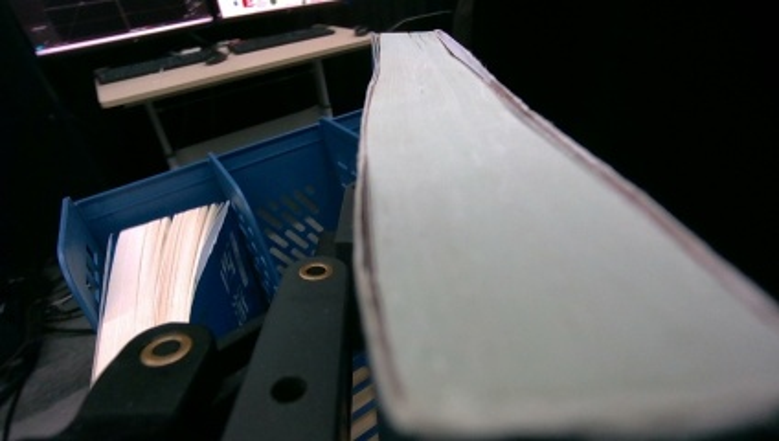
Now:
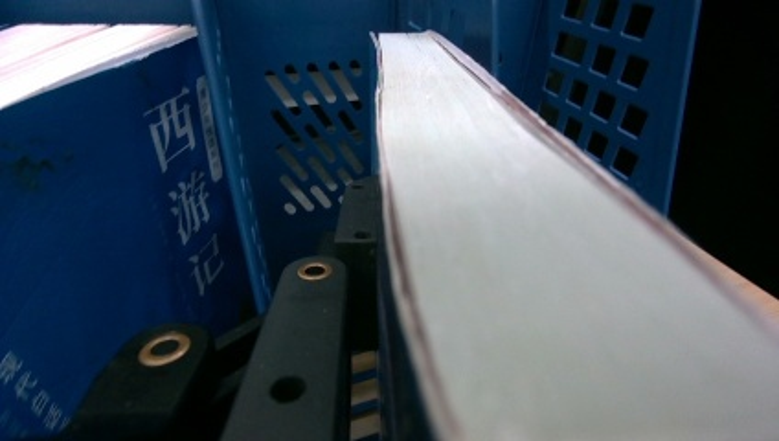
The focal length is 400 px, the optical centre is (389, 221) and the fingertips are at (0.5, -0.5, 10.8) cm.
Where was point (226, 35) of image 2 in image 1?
[242, 187]
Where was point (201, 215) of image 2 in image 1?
[244, 310]
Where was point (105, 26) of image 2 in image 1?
[166, 217]
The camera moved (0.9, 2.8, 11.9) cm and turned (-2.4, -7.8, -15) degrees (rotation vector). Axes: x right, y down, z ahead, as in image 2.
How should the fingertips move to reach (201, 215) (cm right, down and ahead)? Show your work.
Same point in image 1: (244, 310)
Lens distortion: small
With the camera's turn undone = (244, 310) rotated by (2.4, 7.8, 15) degrees = (288, 258)
Disparity in x = 288 − 201 = 87 px
Pixels from centre = 288 − 389 = -101 px
Depth = (focal length × move right − pixels from centre × move ahead) ÷ disparity = (400 × 0.9 − (-101) × 11.9) ÷ 87 = (360 − (-1201.9)) ÷ 87 = 1561.9 ÷ 87 = 18.0 cm
Right of the camera = (x − centre x) × depth ÷ focal length = (201 − 389) × 18.0 ÷ 400 = -8.5 cm
Down from the camera = (y − centre y) × depth ÷ focal length = (215 − 221) × 18.0 ÷ 400 = -0.3 cm
From the fingertips = (right, down, depth) − fingertips = (-8.5, -0.3, 18.0) − (0.5, -0.5, 10.8) = (-9.0, 0.2, 7.2) cm
Would the fingertips close on that exact spot? no
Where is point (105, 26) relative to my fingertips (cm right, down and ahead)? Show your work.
Same point in image 1: (166, 217)
Lens distortion: small
With the camera's turn undone = (166, 217) rotated by (2.4, 7.8, 15) degrees = (241, 154)
Disparity in x = 241 − 105 = 136 px
Pixels from centre = 241 − 389 = -148 px
Depth = (focal length × move right − pixels from centre × move ahead) ÷ disparity = (400 × 0.9 − (-148) × 11.9) ÷ 136 = (360 − (-1761.2)) ÷ 136 = 2121.2 ÷ 136 = 15.6 cm
Right of the camera ≈ -11.2 cm
Down from the camera ≈ -7.7 cm
From the fingertips = (right, down, depth) − fingertips = (-11.2, -7.7, 15.6) − (0.5, -0.5, 10.8) = (-11.7, -7.2, 4.8) cm
Would the fingertips close on that exact spot? no
